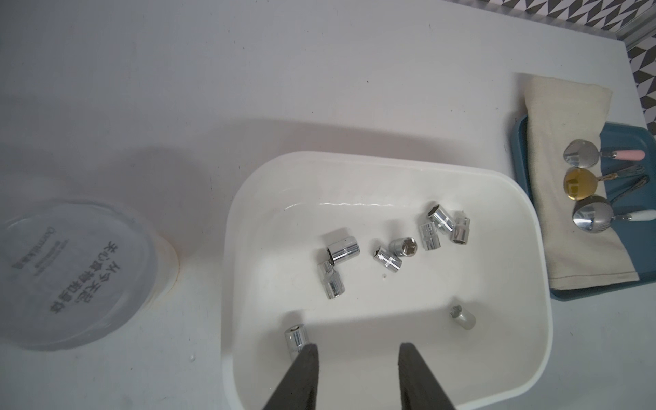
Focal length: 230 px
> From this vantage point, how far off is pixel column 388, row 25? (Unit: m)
0.28 m
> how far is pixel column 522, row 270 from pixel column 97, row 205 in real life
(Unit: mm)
313 mm
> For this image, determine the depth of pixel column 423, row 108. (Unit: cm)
28 cm
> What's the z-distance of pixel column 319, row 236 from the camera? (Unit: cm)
21 cm
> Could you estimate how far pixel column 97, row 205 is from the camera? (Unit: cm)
12 cm
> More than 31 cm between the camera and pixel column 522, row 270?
no
